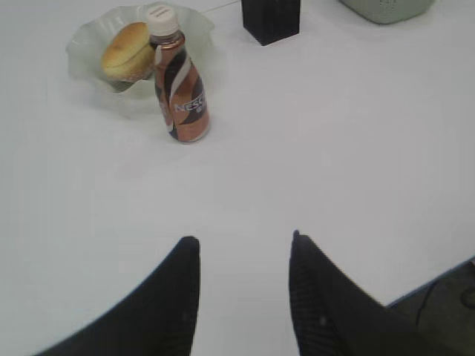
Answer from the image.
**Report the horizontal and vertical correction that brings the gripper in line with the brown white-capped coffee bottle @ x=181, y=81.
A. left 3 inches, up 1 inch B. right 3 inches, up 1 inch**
A.

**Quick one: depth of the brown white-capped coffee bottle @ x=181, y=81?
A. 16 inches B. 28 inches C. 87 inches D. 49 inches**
A.

